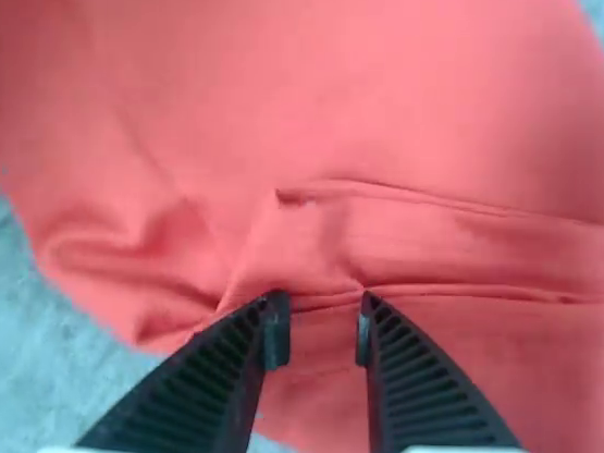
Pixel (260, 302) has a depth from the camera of 123 mm.
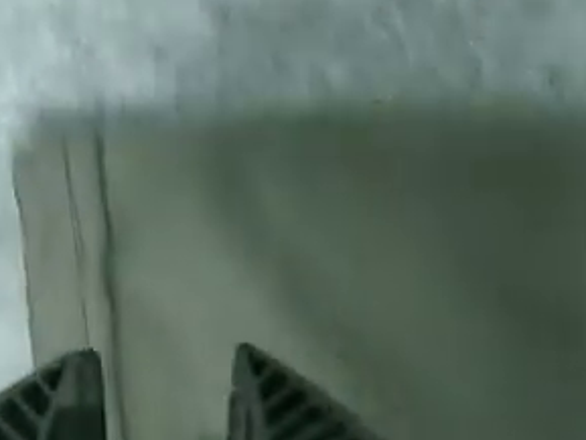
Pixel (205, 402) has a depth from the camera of 204 mm.
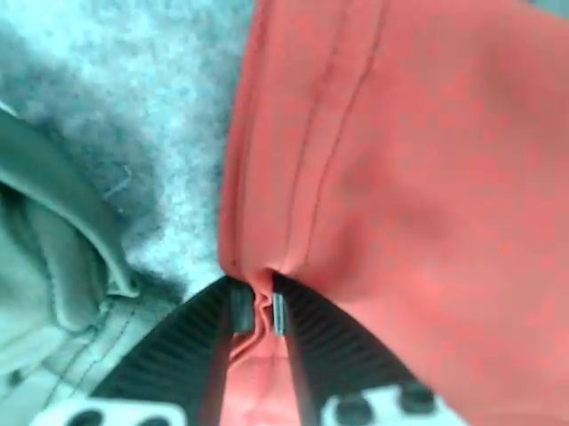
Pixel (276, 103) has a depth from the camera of 102 mm.
